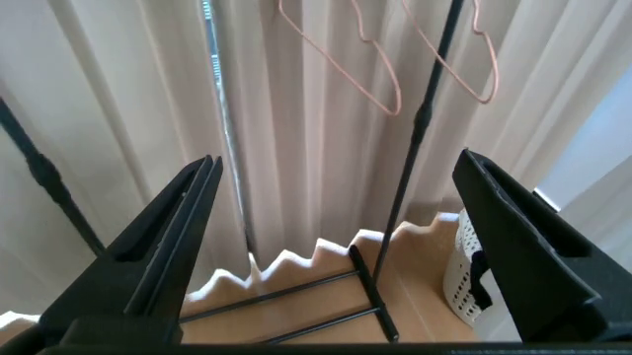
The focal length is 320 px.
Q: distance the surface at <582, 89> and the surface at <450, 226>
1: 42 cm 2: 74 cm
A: 2
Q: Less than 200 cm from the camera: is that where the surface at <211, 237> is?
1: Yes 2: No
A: 1
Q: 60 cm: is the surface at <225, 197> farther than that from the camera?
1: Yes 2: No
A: 1
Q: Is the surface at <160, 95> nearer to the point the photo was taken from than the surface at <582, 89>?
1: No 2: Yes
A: 2
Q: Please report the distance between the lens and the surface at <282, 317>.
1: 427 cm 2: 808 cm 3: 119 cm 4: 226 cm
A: 3
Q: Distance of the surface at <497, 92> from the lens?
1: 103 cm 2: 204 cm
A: 1
